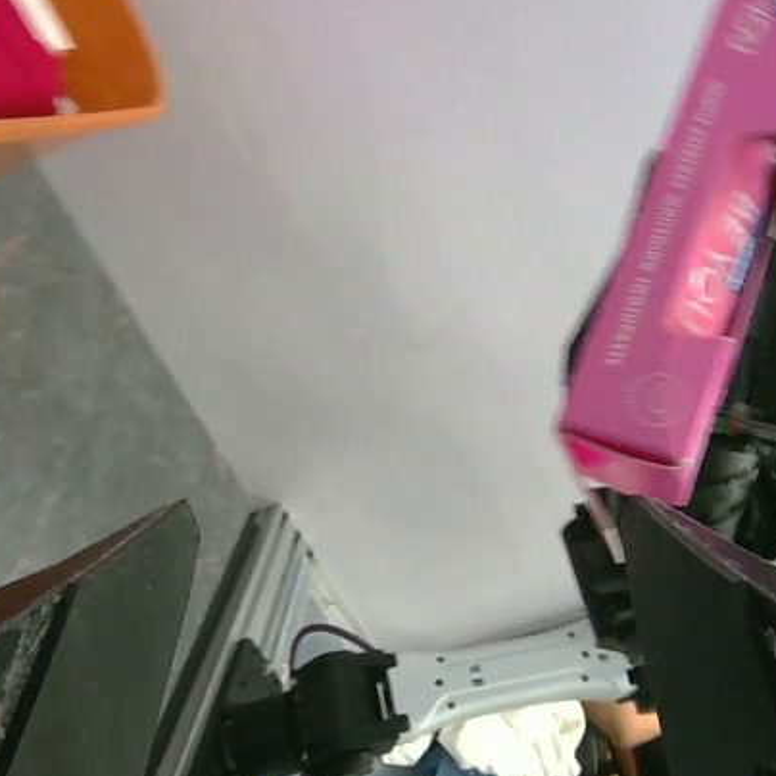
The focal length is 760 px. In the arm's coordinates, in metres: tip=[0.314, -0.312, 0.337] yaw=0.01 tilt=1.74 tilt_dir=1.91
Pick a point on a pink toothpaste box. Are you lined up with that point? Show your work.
Pink toothpaste box: pixel (671, 315)
Going straight down, the gripper lands: left of the picture
Offset right in the picture ≈ 0.009 m
Offset up in the picture ≈ 0.051 m
Picture right, in the arm's axes = (cos(yaw), sin(yaw)) = (cos(0.01), sin(0.01)) = (1.000, 0.010)
Picture up, in the arm's axes = (-sin(yaw), cos(yaw)) = (-0.010, 1.000)
Move = offset right × picture right + offset up × picture up = 0.009 × (1.000, 0.010) + 0.051 × (-0.010, 1.000) = (0.008, 0.051) m
New position = tip + move = (0.314, -0.312) + (0.008, 0.051) = (0.322, -0.261) m
Distance to move = √(0.008² + 0.051²) = 0.052 m
Lined up (within 0.02 m)? 0.052 ≥ 0.02, so no
